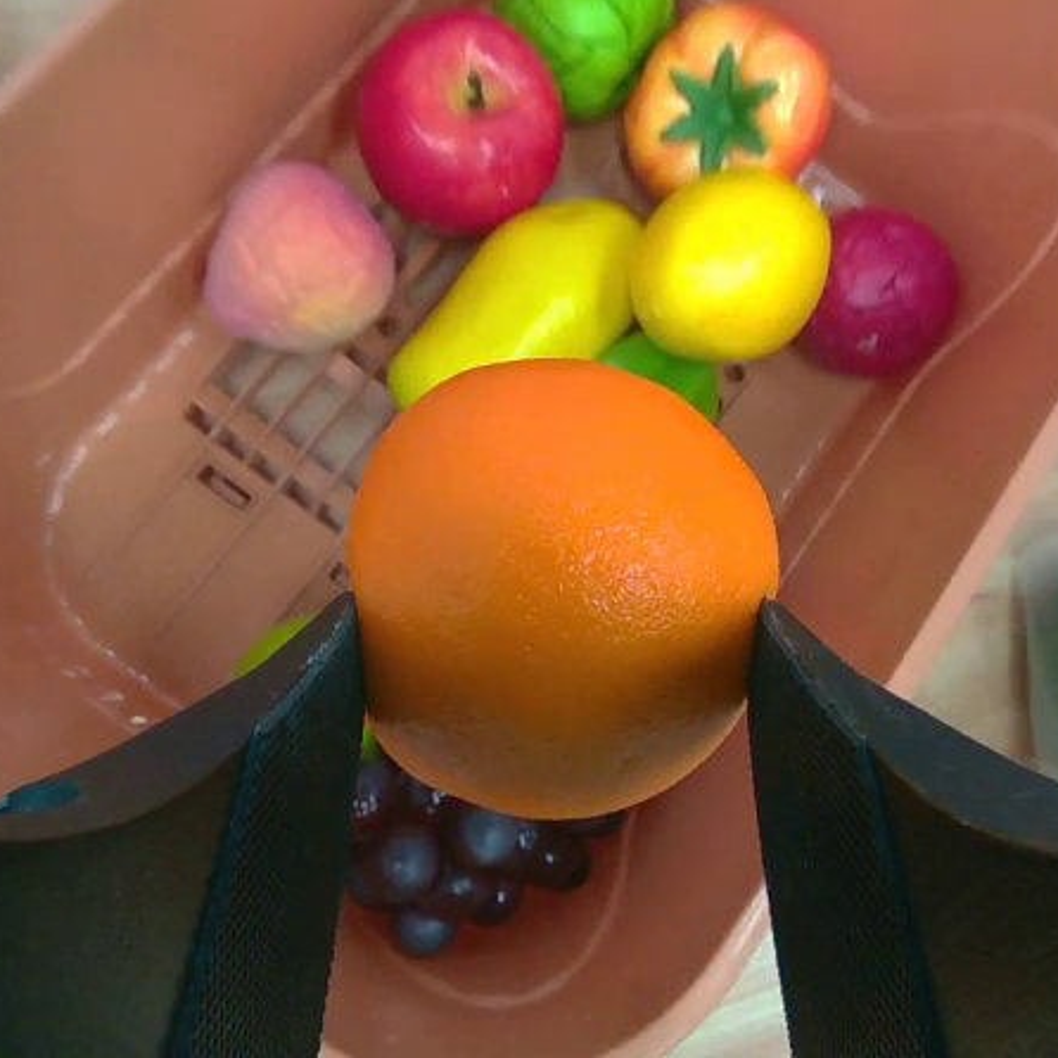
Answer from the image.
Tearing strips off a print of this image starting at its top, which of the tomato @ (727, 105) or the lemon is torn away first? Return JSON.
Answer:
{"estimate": "the tomato"}
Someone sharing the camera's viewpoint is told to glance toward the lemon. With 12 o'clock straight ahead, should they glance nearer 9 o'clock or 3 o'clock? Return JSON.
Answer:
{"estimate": "3 o'clock"}
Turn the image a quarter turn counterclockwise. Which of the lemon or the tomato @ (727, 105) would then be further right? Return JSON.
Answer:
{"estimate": "the lemon"}
